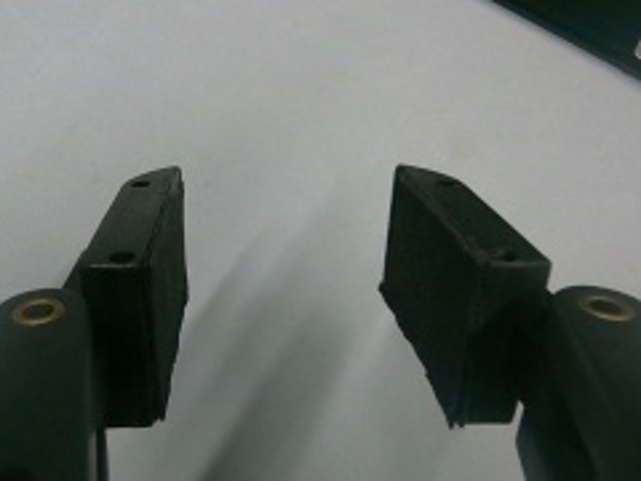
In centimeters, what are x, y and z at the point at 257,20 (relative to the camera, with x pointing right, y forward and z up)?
(-1.8, 16.3, 6.2)

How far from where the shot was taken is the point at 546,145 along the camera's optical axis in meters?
0.162

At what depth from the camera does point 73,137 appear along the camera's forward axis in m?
0.134

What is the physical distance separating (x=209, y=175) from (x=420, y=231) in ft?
0.202

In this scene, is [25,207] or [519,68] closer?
[25,207]

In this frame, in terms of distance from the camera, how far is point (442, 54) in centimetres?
17.0

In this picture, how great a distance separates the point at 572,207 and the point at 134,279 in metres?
0.118

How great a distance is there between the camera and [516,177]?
0.154m

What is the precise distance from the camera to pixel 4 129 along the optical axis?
0.131m

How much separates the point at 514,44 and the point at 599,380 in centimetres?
13.7

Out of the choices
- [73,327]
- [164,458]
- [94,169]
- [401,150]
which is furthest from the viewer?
[401,150]

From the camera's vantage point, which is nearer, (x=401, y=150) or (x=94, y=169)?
(x=94, y=169)

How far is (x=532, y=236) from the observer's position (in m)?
0.147

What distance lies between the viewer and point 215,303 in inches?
4.81

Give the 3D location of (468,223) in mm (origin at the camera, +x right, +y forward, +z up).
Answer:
(21, 87, 3)

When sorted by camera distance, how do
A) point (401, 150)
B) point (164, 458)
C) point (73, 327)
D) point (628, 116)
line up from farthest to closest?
point (628, 116) > point (401, 150) > point (164, 458) > point (73, 327)

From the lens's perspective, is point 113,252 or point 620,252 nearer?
point 113,252

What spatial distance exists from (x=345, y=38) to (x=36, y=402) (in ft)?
0.449

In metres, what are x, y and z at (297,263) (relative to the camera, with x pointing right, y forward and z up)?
(-0.006, 0.131, -0.005)

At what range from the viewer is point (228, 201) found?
0.441 ft

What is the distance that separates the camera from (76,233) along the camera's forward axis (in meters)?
0.123
